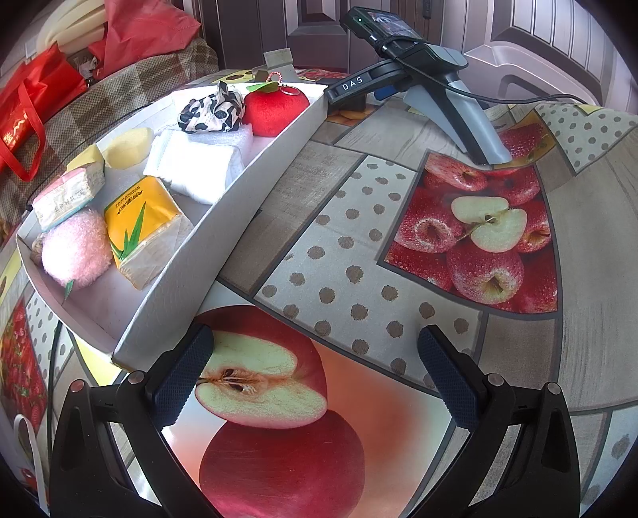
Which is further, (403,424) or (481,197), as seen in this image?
(481,197)

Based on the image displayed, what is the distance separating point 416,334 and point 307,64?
32.46 inches

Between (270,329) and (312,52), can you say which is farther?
(312,52)

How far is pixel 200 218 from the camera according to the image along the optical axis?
15.0 centimetres

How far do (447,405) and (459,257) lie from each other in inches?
3.92

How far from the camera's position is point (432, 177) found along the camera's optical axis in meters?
0.188

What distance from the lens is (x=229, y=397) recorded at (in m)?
0.095

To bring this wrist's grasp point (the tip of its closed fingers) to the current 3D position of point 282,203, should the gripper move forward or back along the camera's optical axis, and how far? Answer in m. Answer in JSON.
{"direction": "forward", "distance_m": 0.037}

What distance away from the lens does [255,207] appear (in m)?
0.155

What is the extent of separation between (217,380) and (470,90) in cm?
72.8

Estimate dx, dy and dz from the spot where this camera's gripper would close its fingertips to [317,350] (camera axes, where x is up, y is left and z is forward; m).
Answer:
(-0.007, -0.001, -0.020)

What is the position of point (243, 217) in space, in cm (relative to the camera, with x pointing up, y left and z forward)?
(2.6, 4.4, 14.1)

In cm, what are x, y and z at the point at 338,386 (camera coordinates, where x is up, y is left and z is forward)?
(-5.7, -1.0, 10.0)

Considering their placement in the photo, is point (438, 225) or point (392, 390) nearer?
point (392, 390)

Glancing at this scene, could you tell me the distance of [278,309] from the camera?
0.123 meters

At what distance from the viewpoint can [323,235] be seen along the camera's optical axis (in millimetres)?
151

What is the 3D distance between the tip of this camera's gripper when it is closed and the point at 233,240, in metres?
0.068

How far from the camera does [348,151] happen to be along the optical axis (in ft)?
0.681

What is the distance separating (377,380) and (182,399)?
0.084 metres

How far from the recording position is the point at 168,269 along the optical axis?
86 mm

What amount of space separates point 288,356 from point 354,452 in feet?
0.181

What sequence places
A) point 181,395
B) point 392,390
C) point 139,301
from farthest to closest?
point 139,301 > point 392,390 > point 181,395

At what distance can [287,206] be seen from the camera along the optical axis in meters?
0.166

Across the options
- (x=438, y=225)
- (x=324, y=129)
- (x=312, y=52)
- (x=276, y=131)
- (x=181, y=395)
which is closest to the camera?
(x=181, y=395)

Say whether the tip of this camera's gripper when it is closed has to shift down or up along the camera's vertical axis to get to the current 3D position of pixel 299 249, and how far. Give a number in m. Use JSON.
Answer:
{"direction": "up", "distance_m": 0.042}

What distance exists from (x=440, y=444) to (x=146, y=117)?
1.437 feet

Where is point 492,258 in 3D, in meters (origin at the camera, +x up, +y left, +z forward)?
(0.002, -0.121, 0.138)
